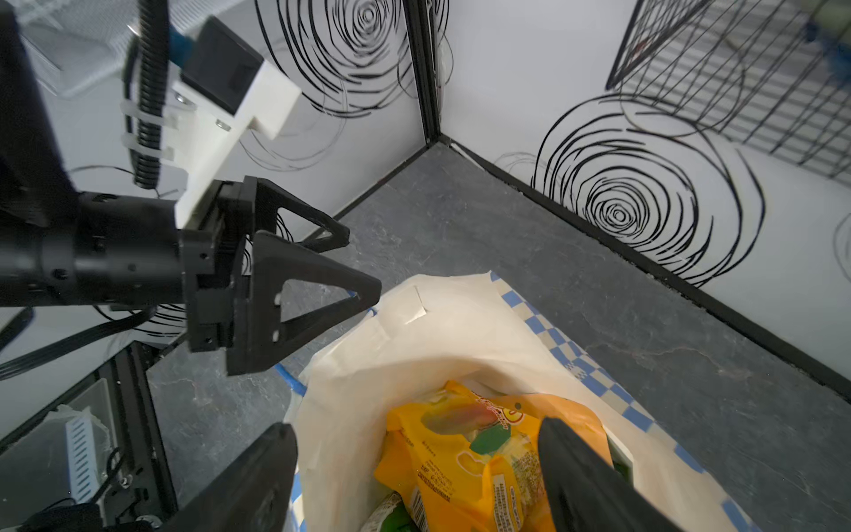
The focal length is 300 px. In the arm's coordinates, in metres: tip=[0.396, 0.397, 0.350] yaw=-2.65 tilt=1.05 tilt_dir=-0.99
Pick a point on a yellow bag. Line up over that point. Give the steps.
Yellow bag: at (459, 462)
Spot straight below the gripper: (447, 456)
Error right in the picture ≈ 0.010 m
Error up in the picture ≈ -0.004 m
Picture right, in the arm's axes = (cos(yaw), sin(yaw)) = (cos(-2.65), sin(-2.65)) = (-0.882, -0.472)
Picture up, in the arm's axes = (-sin(yaw), cos(yaw)) = (0.472, -0.882)
Move = error right × picture right + error up × picture up = 0.010 × (-0.882, -0.472) + (-0.004) × (0.472, -0.882) = (-0.011, -0.001) m
Target = tip + move = (0.396, 0.397) + (-0.011, -0.001) = (0.385, 0.396) m
Length of the move = √((-0.011)² + (-0.001)²) = 0.011 m
Lined up before the move (within 0.02 m)? 0.011 < 0.02, so yes
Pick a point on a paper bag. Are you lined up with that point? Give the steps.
Paper bag: at (447, 327)
Spot straight below the gripper: (447, 456)
Error right in the picture ≈ 0.008 m
Error up in the picture ≈ 0.092 m
Picture right, in the arm's axes = (cos(yaw), sin(yaw)) = (cos(-2.65), sin(-2.65)) = (-0.882, -0.472)
Picture up, in the arm's axes = (-sin(yaw), cos(yaw)) = (0.472, -0.882)
Move = error right × picture right + error up × picture up = 0.008 × (-0.882, -0.472) + 0.092 × (0.472, -0.882) = (0.036, -0.085) m
Target = tip + move = (0.396, 0.397) + (0.036, -0.085) = (0.432, 0.312) m
Length of the move = √(0.036² + (-0.085)²) = 0.092 m
Lined up (within 0.02 m)? 0.092 ≥ 0.02, so no
